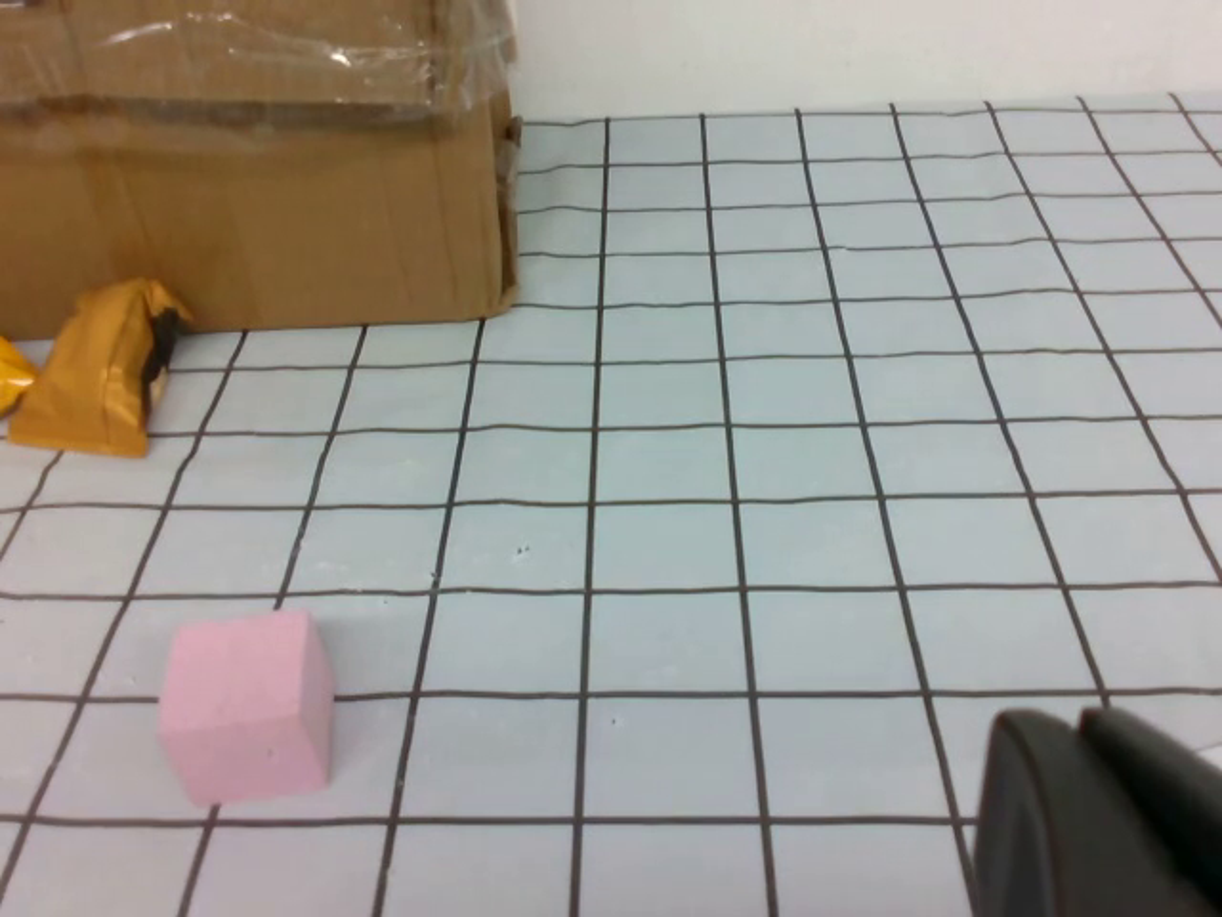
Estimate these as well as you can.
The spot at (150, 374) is 1.8 cm above the table.
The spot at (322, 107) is 11.1 cm above the table.
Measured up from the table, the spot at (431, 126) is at 10.2 cm.
